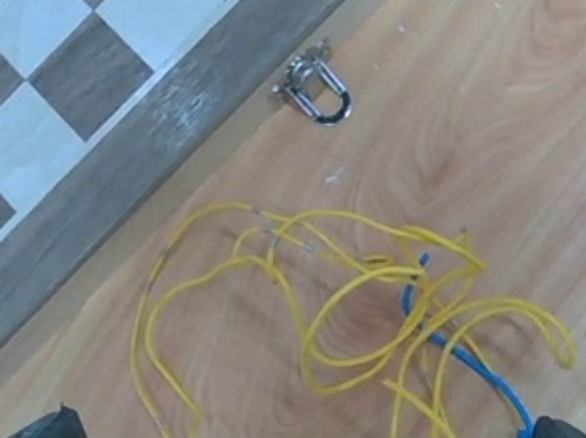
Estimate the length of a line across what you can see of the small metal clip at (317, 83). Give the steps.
Actual size: about 2.6 cm
Edge pixels: (293, 59), (347, 114)
Size in the image = sqrt((347 - 293)^2 + (114 - 59)^2) = 77 px
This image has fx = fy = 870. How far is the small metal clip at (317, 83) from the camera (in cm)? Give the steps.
Distance = focal length * actual size / size in the image = 870 * 2.6 / 77 = 29.4 cm
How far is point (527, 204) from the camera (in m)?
0.267
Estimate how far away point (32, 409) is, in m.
0.288
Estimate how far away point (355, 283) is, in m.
0.272
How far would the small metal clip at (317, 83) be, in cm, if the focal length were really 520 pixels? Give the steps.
Distance = focal length * actual size / size in the image = 520 * 2.6 / 77 = 17.6 cm
